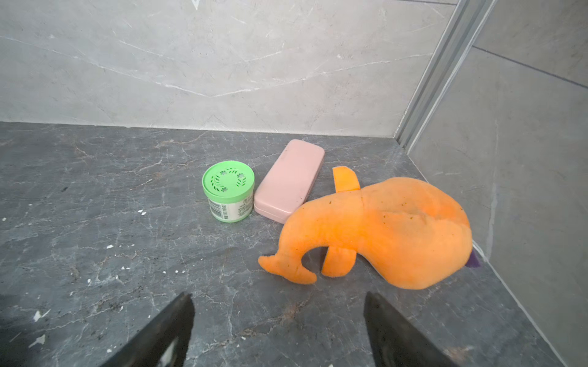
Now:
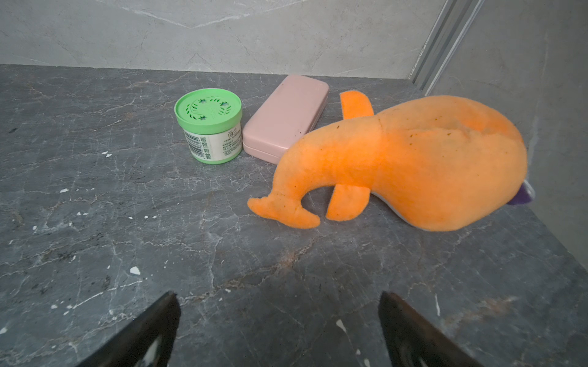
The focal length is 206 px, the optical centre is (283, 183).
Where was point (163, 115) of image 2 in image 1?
[186, 174]
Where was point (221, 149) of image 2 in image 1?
[237, 212]
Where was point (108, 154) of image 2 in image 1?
[143, 212]
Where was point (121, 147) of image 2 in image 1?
[153, 206]
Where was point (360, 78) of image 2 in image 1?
[352, 135]
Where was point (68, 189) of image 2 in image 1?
[113, 245]
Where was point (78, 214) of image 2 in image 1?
[122, 268]
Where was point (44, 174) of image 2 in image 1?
[92, 231]
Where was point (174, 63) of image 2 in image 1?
[194, 122]
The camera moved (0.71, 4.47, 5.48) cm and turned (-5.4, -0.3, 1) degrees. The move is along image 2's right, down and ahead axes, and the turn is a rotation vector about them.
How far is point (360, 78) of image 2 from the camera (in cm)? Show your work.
In image 1: (352, 135)
Lens distortion: small, but non-square pixels can throw off triangulation
Depth ≈ 40.8 cm
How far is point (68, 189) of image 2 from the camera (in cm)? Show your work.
In image 1: (113, 245)
Lens distortion: small
Without the rotation = (113, 245) rotated by (5.4, 0.3, -1) degrees = (120, 227)
Parallax in x = 120 − 68 = 52 px
Pixels from centre = 120 − 283 = -163 px
Depth = (focal length × move right − pixels from centre × move ahead) / parallax = (206 × 0.71 − (-163) × 5.48) / 52 = (146.26 − (-893.24)) / 52 = 1039.5 / 52 = 20.0 cm
